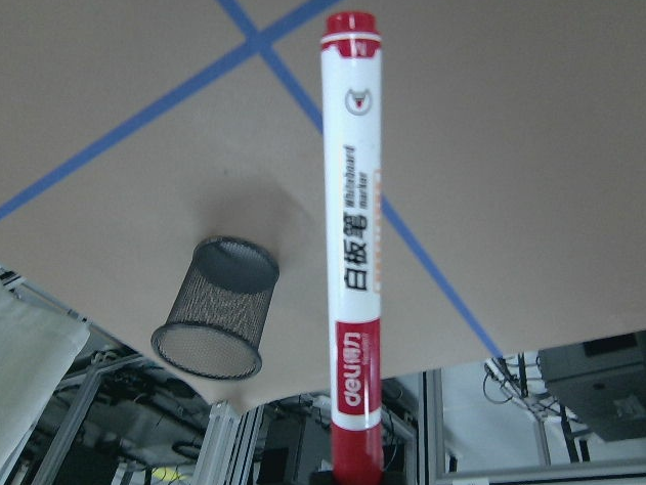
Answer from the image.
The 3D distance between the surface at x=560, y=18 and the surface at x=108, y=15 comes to 26.4 cm.
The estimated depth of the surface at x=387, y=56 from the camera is 29.0 cm.
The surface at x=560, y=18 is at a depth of 26.3 cm.
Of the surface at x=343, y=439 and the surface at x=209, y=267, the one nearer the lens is the surface at x=343, y=439.
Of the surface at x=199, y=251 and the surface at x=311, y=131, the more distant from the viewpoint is the surface at x=199, y=251.
